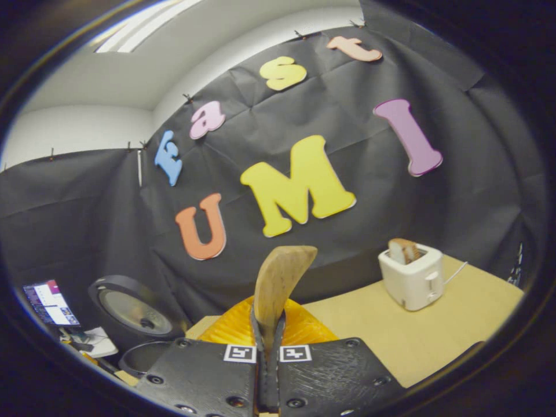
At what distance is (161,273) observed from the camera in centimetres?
97.1

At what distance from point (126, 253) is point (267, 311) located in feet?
3.884

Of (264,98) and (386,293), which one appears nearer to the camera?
(386,293)

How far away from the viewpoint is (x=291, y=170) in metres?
0.664

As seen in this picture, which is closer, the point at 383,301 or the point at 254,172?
the point at 383,301

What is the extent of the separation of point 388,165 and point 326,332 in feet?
1.975

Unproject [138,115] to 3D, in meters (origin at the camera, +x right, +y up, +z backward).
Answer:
(-1.485, 1.224, -1.420)

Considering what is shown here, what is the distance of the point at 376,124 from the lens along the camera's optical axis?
530 millimetres

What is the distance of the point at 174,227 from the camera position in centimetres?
96.3

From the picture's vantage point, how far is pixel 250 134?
737mm

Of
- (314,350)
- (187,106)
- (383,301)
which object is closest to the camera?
(314,350)

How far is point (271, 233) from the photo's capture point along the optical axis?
70.9cm

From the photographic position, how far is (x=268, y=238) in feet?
2.341

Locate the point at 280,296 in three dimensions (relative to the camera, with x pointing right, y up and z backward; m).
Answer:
(0.002, -0.057, -0.098)

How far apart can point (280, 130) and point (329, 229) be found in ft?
1.481

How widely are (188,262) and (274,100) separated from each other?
0.986 meters

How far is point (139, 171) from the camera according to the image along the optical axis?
111.2 centimetres

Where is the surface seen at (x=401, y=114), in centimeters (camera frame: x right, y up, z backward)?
(43.2, 38.4, -48.4)

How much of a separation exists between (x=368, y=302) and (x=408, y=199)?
40.7 centimetres

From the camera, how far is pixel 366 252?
1.891 feet

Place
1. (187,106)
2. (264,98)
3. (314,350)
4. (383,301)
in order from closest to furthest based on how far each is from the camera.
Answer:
1. (314,350)
2. (383,301)
3. (264,98)
4. (187,106)

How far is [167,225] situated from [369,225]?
1.030 m

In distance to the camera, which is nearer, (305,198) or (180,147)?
(305,198)
